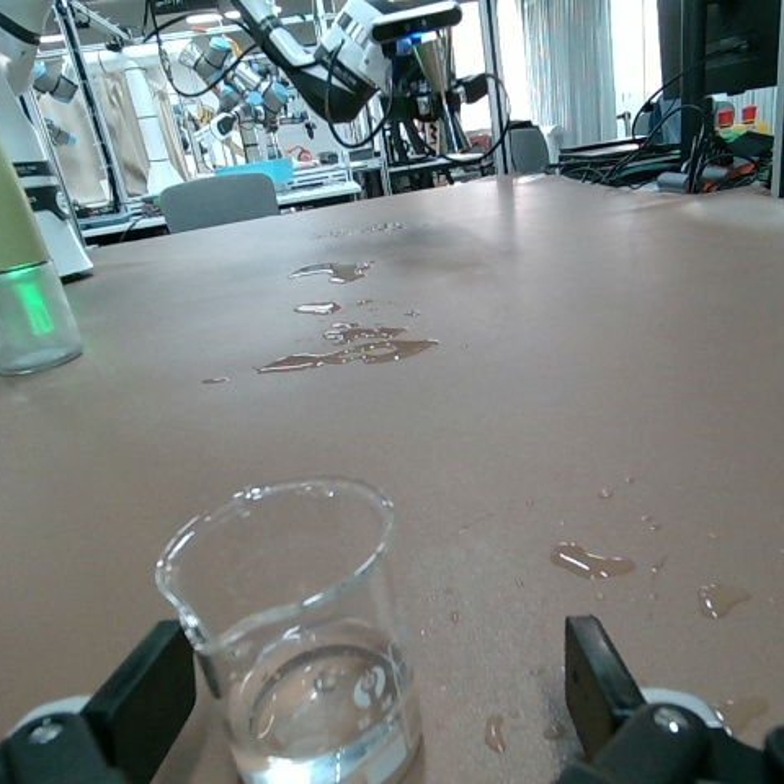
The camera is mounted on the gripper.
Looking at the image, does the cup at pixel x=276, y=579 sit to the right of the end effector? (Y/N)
N
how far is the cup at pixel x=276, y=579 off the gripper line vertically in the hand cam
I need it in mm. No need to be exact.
16 mm up in the tool frame.
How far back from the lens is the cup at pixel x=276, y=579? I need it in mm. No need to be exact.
I'd estimate 153 mm.
